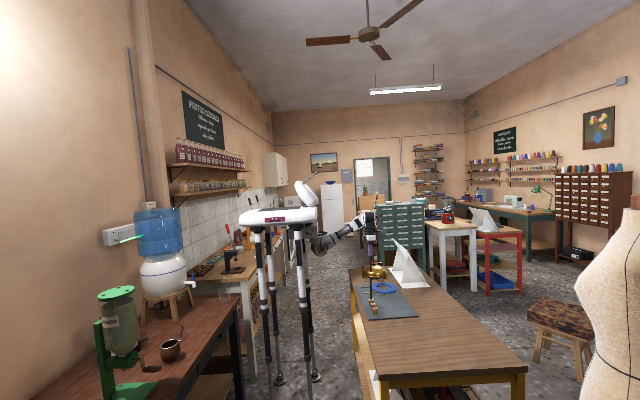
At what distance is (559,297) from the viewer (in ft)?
10.478

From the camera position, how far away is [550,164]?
4548 mm

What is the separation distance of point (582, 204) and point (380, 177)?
672.4cm

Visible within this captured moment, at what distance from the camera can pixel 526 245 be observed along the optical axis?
4.422 m

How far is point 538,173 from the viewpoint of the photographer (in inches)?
189.48

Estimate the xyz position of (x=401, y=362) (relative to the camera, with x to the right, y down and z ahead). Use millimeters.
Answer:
(347, 692, 1126)

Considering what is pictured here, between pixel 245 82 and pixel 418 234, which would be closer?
pixel 418 234

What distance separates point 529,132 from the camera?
4.956 metres

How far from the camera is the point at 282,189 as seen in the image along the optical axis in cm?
733.7

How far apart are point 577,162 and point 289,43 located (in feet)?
15.331

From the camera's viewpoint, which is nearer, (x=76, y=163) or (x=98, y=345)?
(x=98, y=345)

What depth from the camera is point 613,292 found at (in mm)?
684

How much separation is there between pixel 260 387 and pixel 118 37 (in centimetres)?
271.8

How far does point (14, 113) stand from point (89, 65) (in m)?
0.553

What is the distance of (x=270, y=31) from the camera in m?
3.316

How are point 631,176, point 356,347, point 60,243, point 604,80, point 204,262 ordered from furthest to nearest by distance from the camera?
point 604,80 > point 631,176 > point 204,262 > point 356,347 > point 60,243

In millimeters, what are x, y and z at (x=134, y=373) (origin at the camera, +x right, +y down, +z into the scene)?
(-841, 787, 1200)

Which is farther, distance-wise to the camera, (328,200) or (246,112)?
(328,200)

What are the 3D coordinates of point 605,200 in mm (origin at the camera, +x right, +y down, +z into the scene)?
(3721, 7, 3448)

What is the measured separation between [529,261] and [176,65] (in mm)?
5671

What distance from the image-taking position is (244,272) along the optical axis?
2.227 meters

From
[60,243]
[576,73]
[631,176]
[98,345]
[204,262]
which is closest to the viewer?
[98,345]

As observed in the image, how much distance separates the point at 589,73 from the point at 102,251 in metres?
5.982
